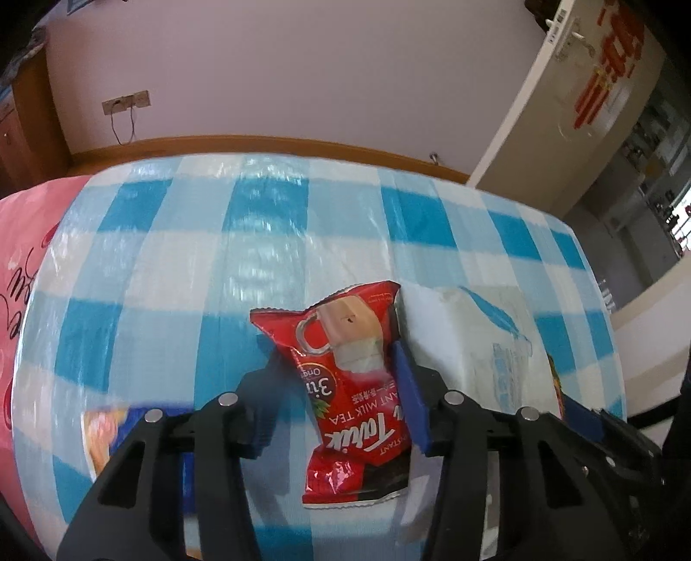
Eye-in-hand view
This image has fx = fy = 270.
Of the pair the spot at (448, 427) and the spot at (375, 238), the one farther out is the spot at (375, 238).
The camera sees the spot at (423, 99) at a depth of 0.923m.
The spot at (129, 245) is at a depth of 0.138m.
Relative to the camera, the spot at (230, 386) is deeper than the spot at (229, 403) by 0.040m.
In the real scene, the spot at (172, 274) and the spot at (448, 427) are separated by 0.159m, point to point.
